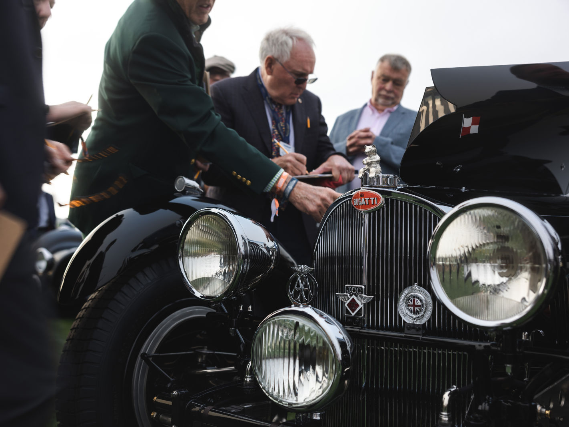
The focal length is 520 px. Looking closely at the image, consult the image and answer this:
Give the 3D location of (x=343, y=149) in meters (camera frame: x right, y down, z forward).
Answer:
(0.40, -0.43, 3.49)

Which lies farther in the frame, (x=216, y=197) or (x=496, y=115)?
(x=216, y=197)

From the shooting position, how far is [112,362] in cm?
161

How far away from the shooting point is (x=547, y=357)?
1181 millimetres

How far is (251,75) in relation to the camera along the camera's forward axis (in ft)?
9.80

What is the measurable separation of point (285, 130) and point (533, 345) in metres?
1.90

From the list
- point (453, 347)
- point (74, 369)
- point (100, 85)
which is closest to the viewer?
point (453, 347)

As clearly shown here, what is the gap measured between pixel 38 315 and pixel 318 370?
0.68 m

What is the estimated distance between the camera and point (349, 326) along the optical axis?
1534mm

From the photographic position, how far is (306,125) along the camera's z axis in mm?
3048

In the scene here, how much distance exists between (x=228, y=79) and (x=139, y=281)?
160 cm

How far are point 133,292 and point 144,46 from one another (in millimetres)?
938

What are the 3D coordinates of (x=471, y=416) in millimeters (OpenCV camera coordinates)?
(423, 460, 1176)

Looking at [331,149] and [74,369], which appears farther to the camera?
[331,149]

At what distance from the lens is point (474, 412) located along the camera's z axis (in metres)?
1.19

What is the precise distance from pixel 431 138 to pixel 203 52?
3.45 ft

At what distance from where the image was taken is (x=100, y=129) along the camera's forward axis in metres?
2.18

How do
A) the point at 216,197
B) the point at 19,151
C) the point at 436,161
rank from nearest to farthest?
the point at 19,151, the point at 436,161, the point at 216,197

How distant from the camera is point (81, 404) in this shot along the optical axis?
1.56 meters

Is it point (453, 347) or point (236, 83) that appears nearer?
point (453, 347)

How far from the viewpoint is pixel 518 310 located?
3.57ft

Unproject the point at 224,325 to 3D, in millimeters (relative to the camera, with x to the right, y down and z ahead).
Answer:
(-206, 381, 1750)

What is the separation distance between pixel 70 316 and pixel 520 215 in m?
4.95
